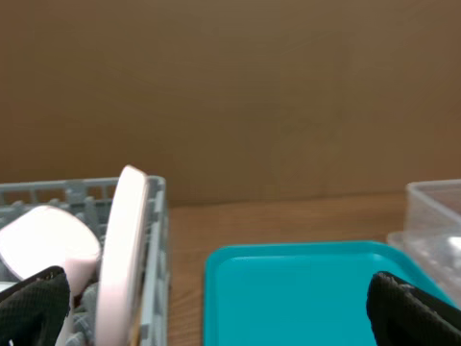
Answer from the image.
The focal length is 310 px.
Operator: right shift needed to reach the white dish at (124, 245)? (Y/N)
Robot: N.
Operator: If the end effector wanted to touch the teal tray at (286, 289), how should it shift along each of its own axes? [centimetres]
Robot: The gripper should go 9.1cm right, 25.3cm down and 23.8cm forward.
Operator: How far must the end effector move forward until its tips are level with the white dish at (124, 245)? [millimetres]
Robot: The white dish at (124, 245): 110mm.
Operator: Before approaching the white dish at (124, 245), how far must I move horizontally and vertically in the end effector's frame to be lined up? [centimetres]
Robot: It's 6.9cm left and 7.5cm down.
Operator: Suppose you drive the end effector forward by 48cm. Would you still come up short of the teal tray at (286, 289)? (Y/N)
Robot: N.
